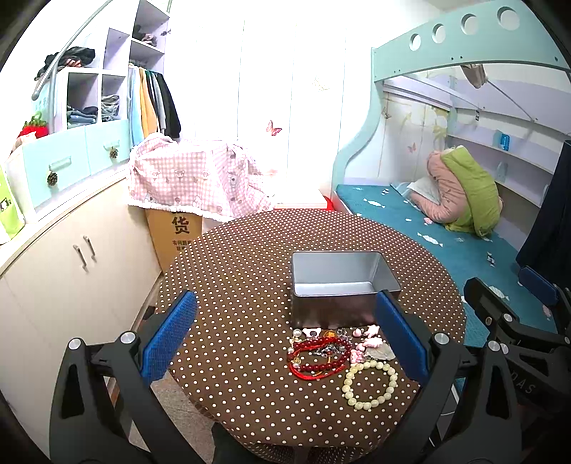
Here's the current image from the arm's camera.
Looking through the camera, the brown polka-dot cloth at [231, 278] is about 14.2 in away.
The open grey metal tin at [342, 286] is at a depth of 13.7 in.
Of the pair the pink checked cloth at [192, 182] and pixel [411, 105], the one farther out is pixel [411, 105].
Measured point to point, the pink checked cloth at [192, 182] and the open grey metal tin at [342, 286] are 34.4 in apart.
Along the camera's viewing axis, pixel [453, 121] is 55.1 in out.
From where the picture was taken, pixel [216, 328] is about 10.5 in away.
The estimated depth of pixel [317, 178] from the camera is 68.0 in.
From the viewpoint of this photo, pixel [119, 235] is 32.6 in away.
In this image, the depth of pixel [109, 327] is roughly 26.8 in.
